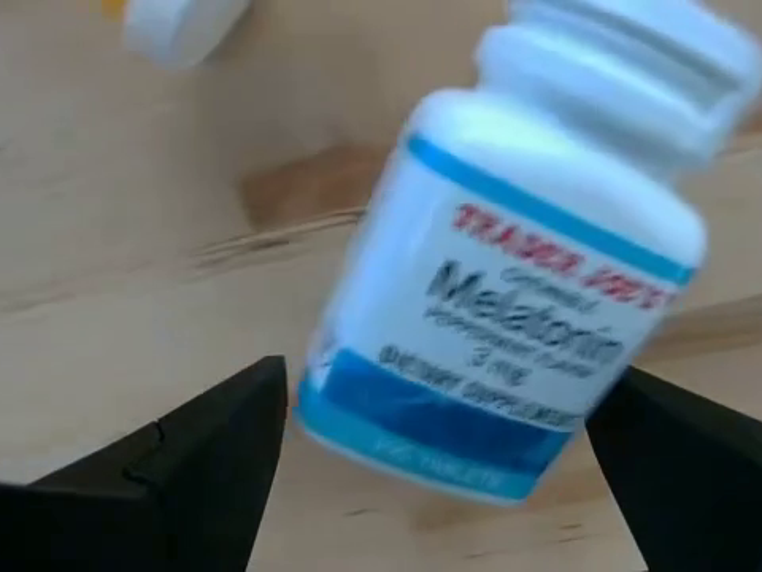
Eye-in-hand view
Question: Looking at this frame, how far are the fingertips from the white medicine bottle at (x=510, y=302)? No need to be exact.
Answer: 4 centimeters

